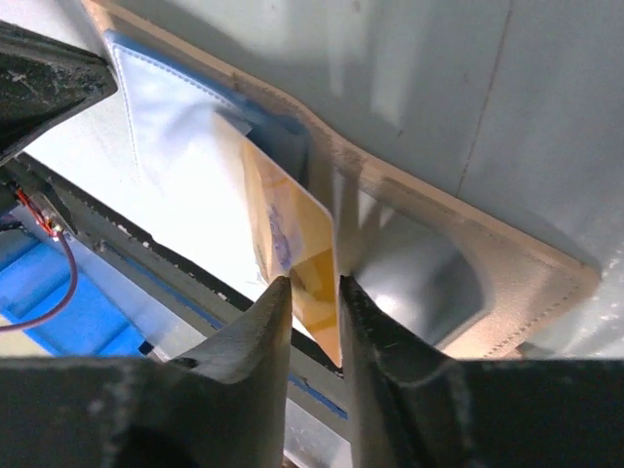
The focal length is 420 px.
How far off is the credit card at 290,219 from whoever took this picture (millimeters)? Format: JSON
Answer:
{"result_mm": 132}
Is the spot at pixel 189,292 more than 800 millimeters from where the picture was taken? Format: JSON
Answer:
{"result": false}
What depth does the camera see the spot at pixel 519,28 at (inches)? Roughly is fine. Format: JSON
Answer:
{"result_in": 3}
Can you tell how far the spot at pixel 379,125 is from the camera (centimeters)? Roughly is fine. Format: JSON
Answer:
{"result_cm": 10}
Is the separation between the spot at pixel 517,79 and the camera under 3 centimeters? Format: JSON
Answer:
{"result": false}
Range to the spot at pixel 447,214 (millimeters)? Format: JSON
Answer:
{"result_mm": 104}
